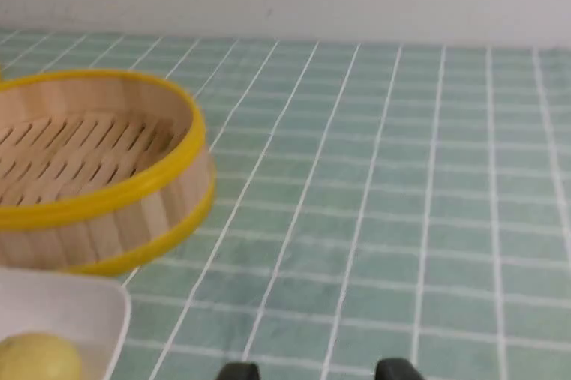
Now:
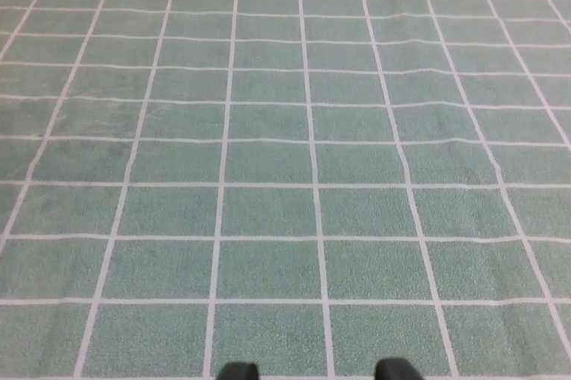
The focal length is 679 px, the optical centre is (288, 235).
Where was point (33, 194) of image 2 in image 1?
[265, 321]
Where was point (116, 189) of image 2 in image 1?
[329, 324]
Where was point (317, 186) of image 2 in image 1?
[503, 340]
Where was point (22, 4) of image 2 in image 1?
[257, 150]
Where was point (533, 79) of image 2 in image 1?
out of view
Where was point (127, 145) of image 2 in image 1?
[338, 286]
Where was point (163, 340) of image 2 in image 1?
out of view
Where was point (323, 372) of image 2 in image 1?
out of view
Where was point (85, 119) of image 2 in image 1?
[305, 258]
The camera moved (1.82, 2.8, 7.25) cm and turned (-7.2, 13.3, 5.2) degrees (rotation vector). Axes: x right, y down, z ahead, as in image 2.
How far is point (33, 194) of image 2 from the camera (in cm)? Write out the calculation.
Same point in image 1: (265, 321)
Lens distortion: small
With the camera's turn undone = (265, 321) rotated by (7.2, -13.3, -5.2) degrees = (108, 246)
Disparity in x = 108 - 33 = 75 px
Pixels from centre = 108 - 288 = -180 px
Depth = (focal length · move right - pixels from centre · move ahead) / disparity = (679 · 1.82 - (-180) · 7.25) / 75 = (1235.78 - (-1305)) / 75 = 2540.78 / 75 = 33.9 cm
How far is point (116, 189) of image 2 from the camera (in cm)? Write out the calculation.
Same point in image 1: (329, 324)
Lens distortion: small
With the camera's turn undone = (329, 324) rotated by (7.2, -13.3, -5.2) degrees = (175, 242)
Disparity in x = 175 - 116 = 59 px
Pixels from centre = 175 - 288 = -113 px
Depth = (focal length · move right - pixels from centre · move ahead) / disparity = (679 · 1.82 - (-113) · 7.25) / 59 = (1235.78 - (-819.25)) / 59 = 2055.03 / 59 = 34.8 cm
